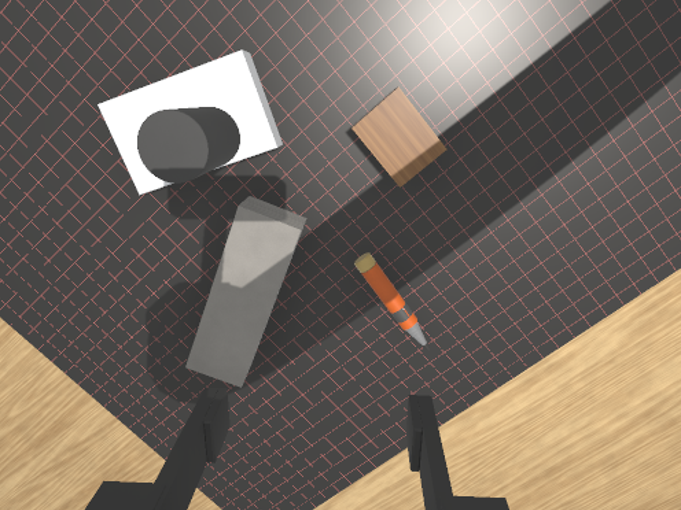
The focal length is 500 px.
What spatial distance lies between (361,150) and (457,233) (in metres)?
0.104

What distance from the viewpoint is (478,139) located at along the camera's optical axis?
0.387 meters

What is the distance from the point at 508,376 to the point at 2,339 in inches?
56.91

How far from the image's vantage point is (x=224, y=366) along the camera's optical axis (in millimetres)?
412

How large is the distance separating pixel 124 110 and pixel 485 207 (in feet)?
0.929

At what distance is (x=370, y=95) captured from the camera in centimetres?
38.1

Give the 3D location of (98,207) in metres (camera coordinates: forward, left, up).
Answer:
(0.417, 0.201, 0.039)

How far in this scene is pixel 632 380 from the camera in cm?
133.4

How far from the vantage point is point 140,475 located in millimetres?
1506

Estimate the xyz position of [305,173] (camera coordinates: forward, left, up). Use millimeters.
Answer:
(401, 28, 65)

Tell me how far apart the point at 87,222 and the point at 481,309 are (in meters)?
0.343

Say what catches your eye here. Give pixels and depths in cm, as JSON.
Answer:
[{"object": "box", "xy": [190, 89], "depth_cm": 35.9}, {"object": "cylinder", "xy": [187, 143], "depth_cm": 29.1}, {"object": "block", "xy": [398, 137], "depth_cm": 36.3}, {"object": "marker", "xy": [390, 296], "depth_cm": 41.3}]

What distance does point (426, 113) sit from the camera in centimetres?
38.3

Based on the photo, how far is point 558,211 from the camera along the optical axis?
1.314 feet

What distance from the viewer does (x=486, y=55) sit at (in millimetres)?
369
